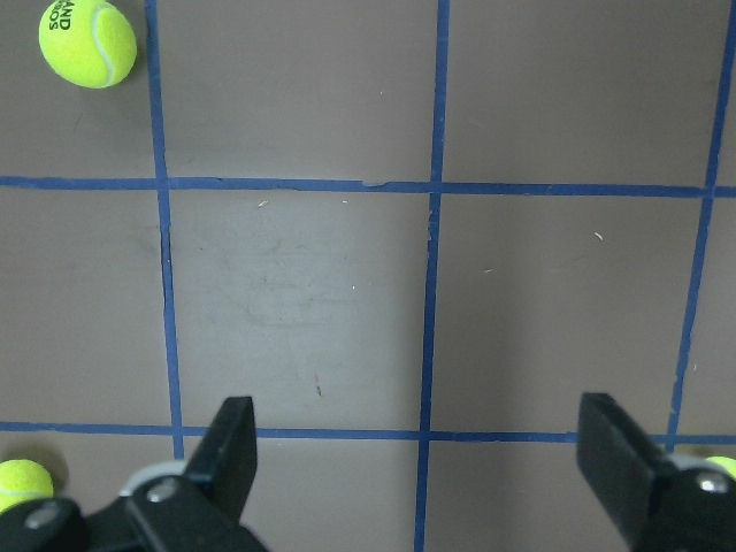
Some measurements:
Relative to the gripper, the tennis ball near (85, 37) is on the left.
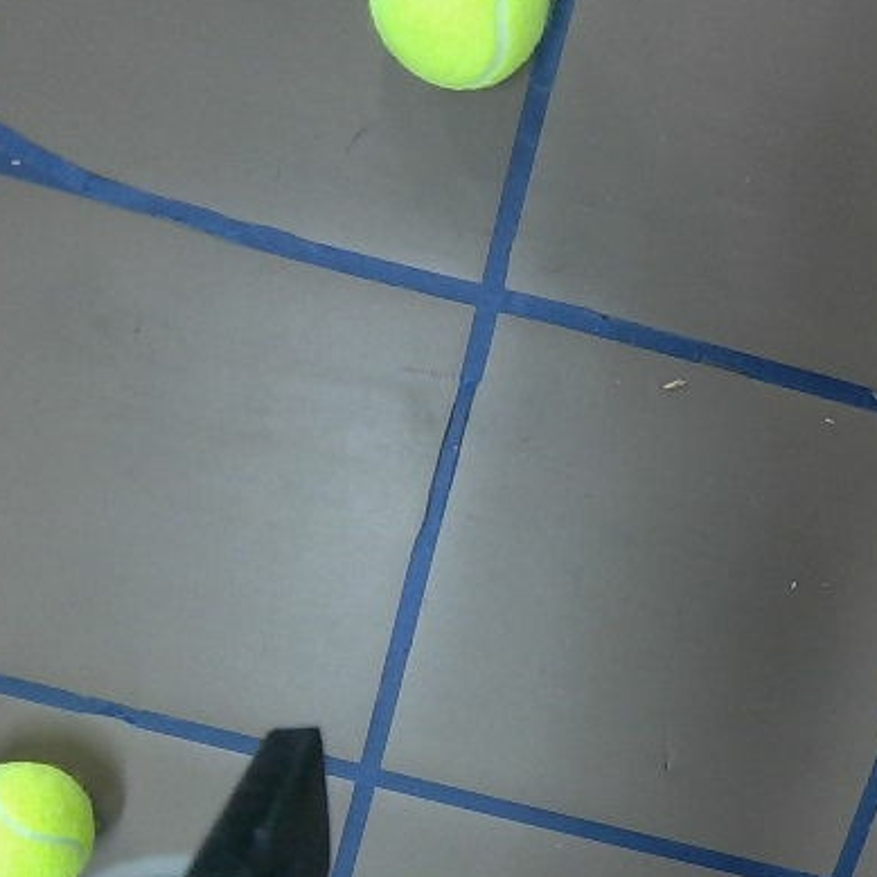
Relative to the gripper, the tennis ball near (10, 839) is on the left.
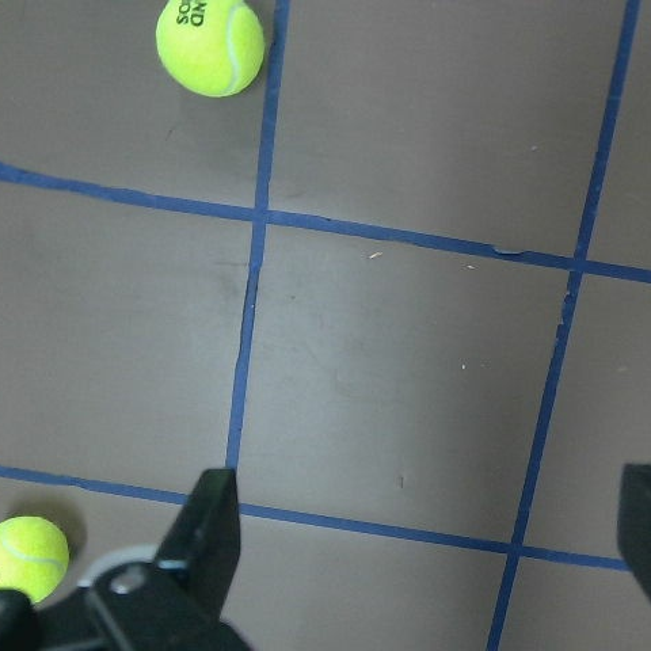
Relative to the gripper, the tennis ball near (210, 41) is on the left.
